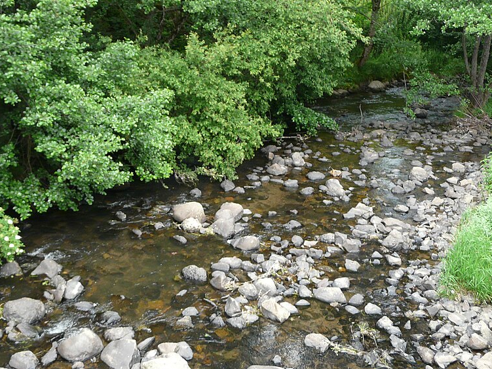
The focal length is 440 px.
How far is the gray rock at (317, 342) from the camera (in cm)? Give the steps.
Edges: (305, 336), (329, 347)
True size: about 36.0 cm
Apparent size = sqrt((329 - 305)^2 + (347 - 336)^2) = 26 px
Depth = focal length * true size / apparent size = 440 * 36.0 / 26 = 609.2 cm
